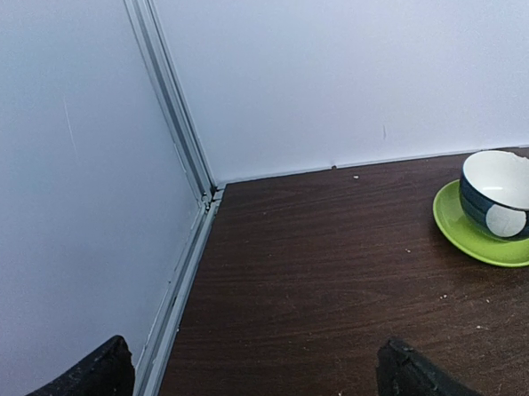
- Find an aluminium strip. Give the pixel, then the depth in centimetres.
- [173, 292], 32.4cm
